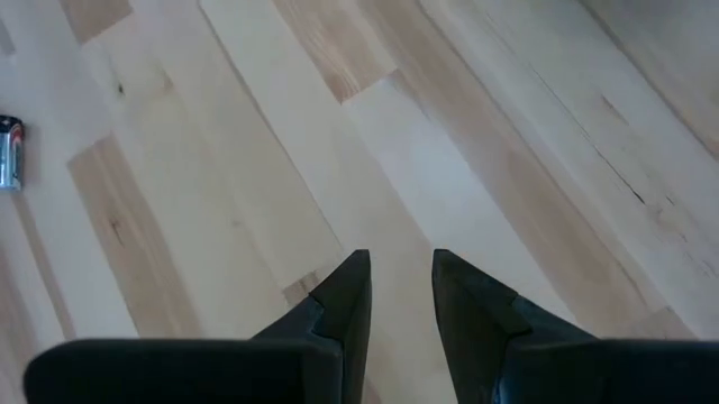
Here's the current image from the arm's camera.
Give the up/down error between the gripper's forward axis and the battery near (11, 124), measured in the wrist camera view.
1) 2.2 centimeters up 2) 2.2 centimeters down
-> 1
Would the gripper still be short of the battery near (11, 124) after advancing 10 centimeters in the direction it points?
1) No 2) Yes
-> 2
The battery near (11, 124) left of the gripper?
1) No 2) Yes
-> 2
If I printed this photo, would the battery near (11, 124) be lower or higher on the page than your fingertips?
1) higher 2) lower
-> 1
